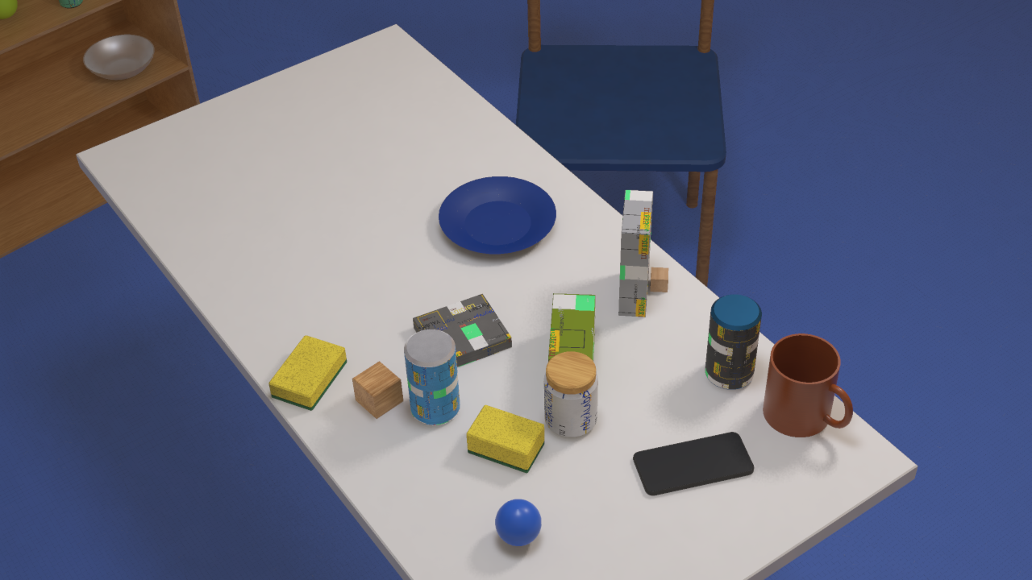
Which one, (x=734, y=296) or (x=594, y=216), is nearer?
(x=734, y=296)

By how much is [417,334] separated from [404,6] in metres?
2.533

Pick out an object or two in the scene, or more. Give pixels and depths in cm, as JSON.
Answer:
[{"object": "cube", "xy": [659, 279], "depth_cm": 204.5}]

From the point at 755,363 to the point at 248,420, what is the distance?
4.836 feet

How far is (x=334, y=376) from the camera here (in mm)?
1953

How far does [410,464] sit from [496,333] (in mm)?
237

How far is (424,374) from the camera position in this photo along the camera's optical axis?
5.970 feet

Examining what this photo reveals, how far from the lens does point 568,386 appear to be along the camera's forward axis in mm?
1803

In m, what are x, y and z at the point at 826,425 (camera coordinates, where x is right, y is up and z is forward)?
(0.406, -0.177, 1.874)

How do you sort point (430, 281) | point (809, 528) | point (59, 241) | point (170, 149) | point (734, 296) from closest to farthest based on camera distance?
point (809, 528), point (734, 296), point (430, 281), point (170, 149), point (59, 241)

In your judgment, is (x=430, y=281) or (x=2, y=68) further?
(x=2, y=68)

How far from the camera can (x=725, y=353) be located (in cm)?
187.4

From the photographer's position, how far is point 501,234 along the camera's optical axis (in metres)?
2.153

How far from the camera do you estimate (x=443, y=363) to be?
1.813 m

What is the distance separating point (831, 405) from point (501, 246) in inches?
21.79

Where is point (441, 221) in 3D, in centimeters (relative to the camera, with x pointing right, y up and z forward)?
(-11.2, 10.2, 215.1)

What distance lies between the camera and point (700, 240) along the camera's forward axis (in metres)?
3.099

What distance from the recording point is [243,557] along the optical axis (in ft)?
9.253
